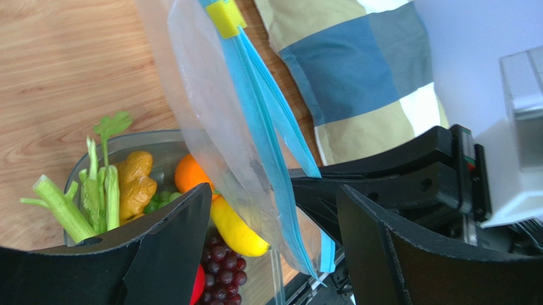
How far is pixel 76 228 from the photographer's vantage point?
0.27 meters

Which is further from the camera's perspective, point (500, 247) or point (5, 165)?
point (5, 165)

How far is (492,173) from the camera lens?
14.1cm

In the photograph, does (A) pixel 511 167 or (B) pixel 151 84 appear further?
(B) pixel 151 84

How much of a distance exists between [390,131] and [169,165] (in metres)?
0.38

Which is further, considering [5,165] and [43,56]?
[43,56]

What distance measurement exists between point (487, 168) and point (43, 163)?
17.36 inches

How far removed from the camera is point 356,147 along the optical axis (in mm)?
494

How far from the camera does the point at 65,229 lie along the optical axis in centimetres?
26.7

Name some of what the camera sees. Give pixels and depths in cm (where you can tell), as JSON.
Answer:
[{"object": "zipper", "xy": [267, 149], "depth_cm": 15.6}, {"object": "bag", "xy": [216, 127]}, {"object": "yellow slider", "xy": [223, 16]}]

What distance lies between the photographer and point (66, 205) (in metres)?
0.26

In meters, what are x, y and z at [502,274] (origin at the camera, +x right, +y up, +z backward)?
(0.037, -0.019, -0.044)

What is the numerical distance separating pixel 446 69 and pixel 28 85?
70.1 centimetres

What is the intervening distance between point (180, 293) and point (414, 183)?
4.93 inches

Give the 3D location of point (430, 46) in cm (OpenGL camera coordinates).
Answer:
(31.3, 21.9, -55.0)

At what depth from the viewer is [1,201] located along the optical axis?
12.21 inches

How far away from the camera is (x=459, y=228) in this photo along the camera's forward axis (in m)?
0.14

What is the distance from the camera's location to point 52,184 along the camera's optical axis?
0.25 meters
